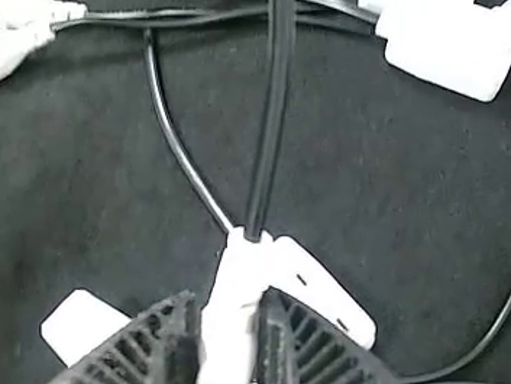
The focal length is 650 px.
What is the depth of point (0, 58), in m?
0.285
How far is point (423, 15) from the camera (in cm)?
26.4
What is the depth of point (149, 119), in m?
0.281
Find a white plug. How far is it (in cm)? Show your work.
Location: (459, 47)
Opposite edges: (466, 2), (484, 100)
Apparent size = √((484 - 466)² + (100 - 2)²) = 100 px
True size ≈ 4.0 cm
Distance from the camera = focal length × true size / apparent size = 650 × 4.0 / 100 = 26.0 cm
